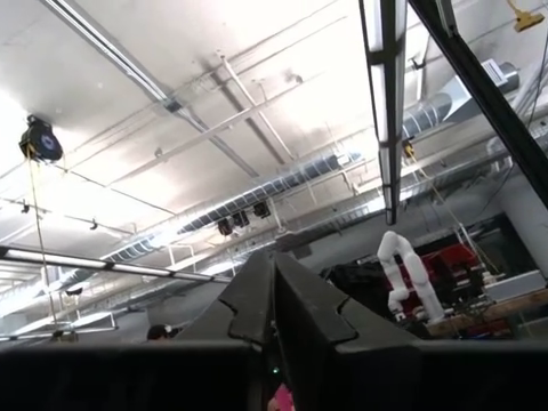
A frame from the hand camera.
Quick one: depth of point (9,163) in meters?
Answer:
2.82
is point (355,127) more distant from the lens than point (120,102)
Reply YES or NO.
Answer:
YES
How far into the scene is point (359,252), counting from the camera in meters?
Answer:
5.25
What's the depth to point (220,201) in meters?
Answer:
4.34
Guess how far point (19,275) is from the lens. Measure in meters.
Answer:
4.43
